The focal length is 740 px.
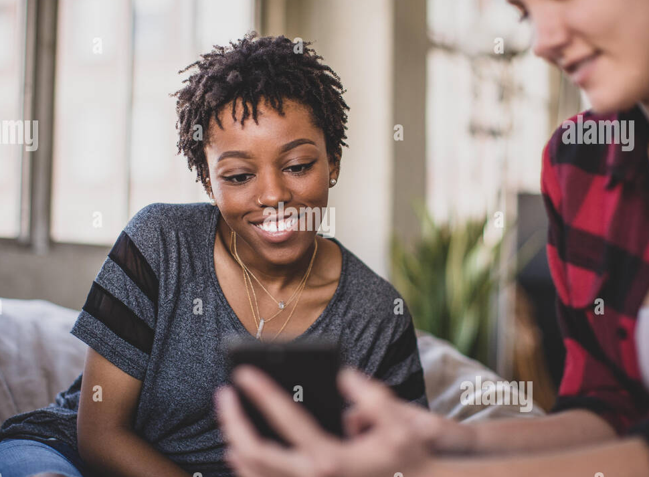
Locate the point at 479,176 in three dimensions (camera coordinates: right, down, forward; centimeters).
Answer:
(93, -37, 446)

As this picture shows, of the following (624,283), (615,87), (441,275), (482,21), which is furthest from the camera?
(482,21)

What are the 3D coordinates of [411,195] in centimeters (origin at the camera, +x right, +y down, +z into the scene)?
(45, -22, 389)

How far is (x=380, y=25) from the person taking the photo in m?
3.78

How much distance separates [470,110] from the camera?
4327mm

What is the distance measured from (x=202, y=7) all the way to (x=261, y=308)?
2.06 metres

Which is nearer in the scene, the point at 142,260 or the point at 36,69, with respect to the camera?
the point at 142,260

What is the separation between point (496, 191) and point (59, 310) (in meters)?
3.15

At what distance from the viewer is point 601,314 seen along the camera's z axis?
0.89m

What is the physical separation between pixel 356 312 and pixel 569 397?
49 cm

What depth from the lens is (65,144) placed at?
267 cm

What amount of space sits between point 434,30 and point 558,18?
364cm

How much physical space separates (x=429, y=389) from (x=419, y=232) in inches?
80.8

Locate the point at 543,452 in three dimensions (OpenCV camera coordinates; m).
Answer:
(0.21, 0.21, 0.73)

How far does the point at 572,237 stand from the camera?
0.93 metres

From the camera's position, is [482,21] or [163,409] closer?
[163,409]

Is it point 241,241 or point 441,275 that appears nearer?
point 241,241

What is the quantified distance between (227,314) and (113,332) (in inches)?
7.7

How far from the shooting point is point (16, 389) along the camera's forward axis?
160 cm

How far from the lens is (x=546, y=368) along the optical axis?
10.1ft

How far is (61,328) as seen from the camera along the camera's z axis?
184 centimetres

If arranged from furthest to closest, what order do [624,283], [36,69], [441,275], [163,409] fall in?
[441,275], [36,69], [163,409], [624,283]

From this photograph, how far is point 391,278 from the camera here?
3.64m
